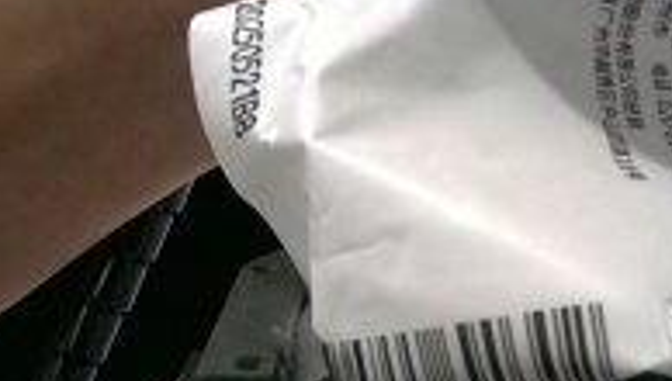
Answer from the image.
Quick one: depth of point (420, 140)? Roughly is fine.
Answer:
Approx. 0.08m.
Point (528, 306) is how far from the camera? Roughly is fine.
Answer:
Approx. 0.07m.
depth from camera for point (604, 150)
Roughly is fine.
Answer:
Approx. 0.08m.
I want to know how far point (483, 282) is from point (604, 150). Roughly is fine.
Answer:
Approx. 0.02m.
